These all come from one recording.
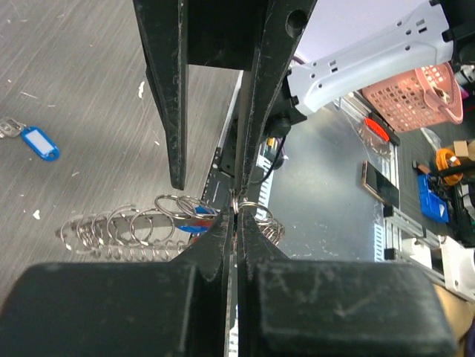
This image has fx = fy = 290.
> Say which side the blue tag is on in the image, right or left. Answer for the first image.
left
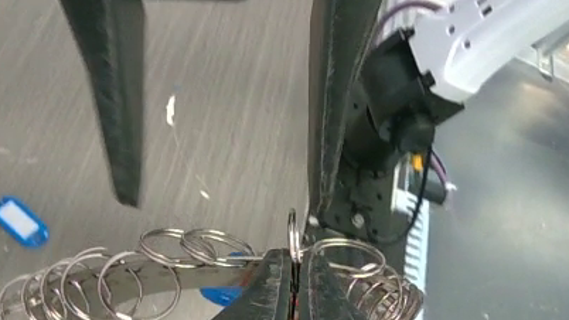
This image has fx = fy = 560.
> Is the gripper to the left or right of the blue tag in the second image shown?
right
